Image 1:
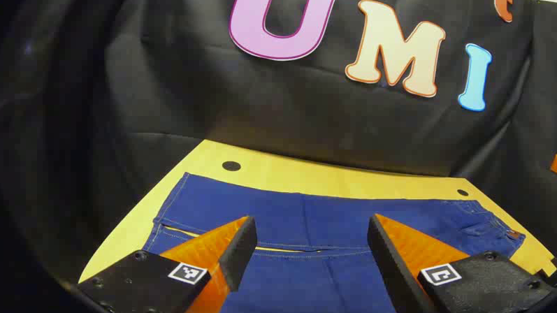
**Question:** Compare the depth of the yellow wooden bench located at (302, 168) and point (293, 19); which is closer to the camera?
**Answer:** Point (293, 19)

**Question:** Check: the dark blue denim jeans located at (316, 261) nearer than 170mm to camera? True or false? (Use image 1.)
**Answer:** False

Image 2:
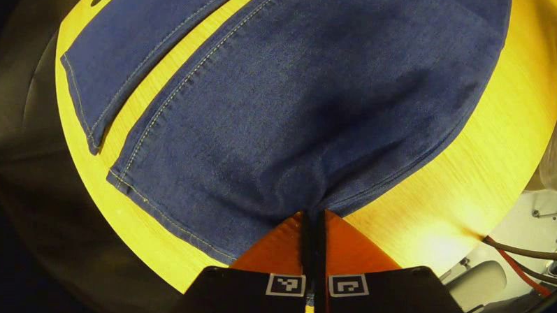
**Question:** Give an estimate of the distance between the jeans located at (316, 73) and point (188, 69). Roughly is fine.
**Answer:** 94mm

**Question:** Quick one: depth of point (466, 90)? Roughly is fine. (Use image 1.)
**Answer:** 494mm

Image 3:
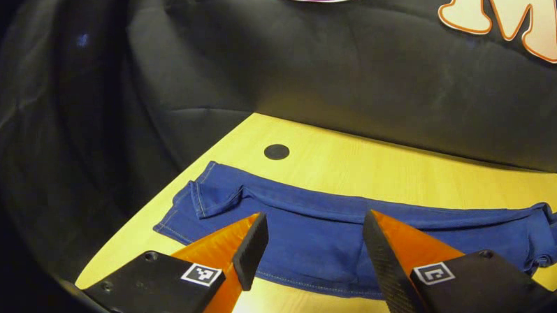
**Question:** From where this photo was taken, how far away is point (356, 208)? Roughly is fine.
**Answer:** 347mm

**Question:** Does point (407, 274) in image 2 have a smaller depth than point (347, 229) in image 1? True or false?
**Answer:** True

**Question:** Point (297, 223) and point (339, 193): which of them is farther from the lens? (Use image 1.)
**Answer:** Point (339, 193)

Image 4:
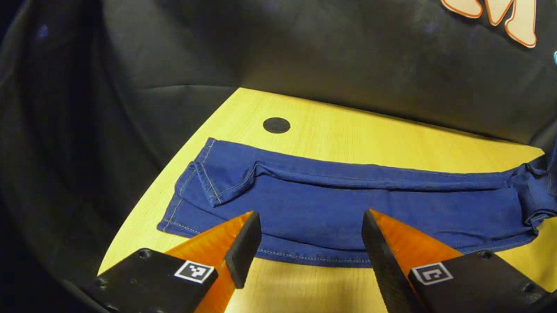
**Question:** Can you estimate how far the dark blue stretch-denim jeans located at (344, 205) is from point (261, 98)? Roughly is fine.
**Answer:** 371mm

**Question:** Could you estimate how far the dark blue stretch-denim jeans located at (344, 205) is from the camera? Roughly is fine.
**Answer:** 316mm

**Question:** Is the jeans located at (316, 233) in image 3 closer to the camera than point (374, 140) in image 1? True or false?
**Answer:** True

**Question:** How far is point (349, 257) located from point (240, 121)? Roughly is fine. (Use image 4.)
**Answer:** 365mm

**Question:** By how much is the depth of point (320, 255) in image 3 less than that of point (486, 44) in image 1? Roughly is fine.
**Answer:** 99mm

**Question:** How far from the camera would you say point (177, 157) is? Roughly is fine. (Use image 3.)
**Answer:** 766mm

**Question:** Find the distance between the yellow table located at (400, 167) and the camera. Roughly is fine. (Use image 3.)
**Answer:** 432mm

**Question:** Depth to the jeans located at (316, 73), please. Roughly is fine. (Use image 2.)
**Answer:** 126mm

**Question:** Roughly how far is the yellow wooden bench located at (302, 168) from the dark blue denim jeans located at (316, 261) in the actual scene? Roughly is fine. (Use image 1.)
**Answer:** 352mm

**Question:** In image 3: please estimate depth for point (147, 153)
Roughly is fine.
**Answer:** 667mm

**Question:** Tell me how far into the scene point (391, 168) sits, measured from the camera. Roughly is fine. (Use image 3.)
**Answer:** 432mm

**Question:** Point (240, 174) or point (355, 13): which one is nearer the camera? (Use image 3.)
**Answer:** Point (355, 13)

